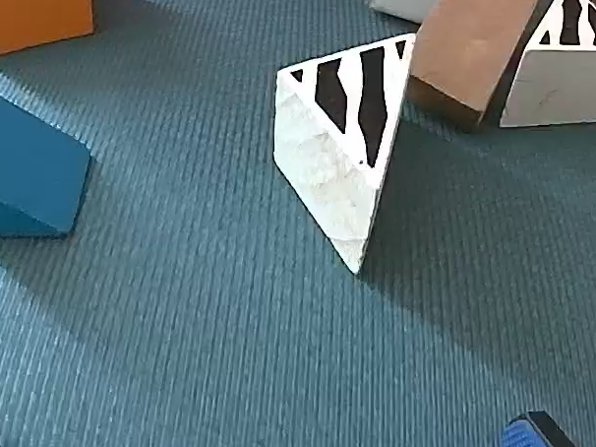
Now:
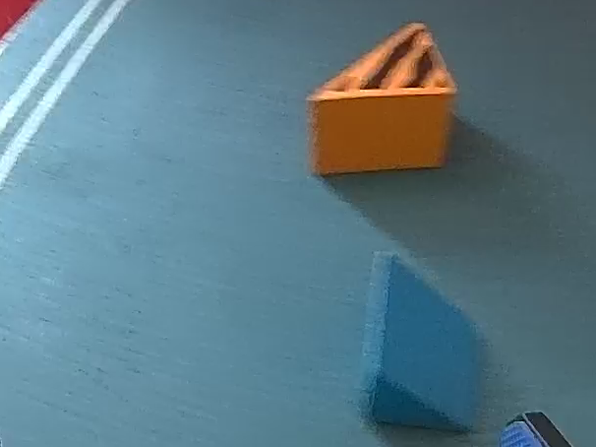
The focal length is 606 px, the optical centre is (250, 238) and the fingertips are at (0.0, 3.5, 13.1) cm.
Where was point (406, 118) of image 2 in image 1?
out of view
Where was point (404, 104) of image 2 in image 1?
out of view
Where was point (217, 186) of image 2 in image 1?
out of view
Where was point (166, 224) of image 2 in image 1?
out of view
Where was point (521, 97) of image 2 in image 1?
out of view
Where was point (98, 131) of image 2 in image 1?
out of view
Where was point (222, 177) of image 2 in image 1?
out of view
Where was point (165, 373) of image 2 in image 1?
out of view
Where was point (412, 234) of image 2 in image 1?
[52, 88]
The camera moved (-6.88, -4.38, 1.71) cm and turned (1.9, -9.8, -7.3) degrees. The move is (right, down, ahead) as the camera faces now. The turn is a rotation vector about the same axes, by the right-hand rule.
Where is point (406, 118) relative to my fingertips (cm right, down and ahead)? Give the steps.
Same point in image 1: out of view, so can't triangulate
Estimated depth: about 16.6 cm
Right of the camera: about 4.4 cm
Down from the camera: about -3.4 cm
Offset = (right, down, depth) - fingertips = (4.4, -3.4, 16.6) - (0.0, 3.5, 13.1) = (4.4, -6.9, 3.5) cm
Between the fingers? no
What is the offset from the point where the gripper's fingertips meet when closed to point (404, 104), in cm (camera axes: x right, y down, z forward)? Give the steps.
Same point in image 1: out of view, so can't triangulate
Estimated depth: about 16.2 cm
Right of the camera: about 4.3 cm
Down from the camera: about -3.7 cm
Offset = (right, down, depth) - fingertips = (4.3, -3.7, 16.2) - (0.0, 3.5, 13.1) = (4.3, -7.2, 3.1) cm
Between the fingers? no
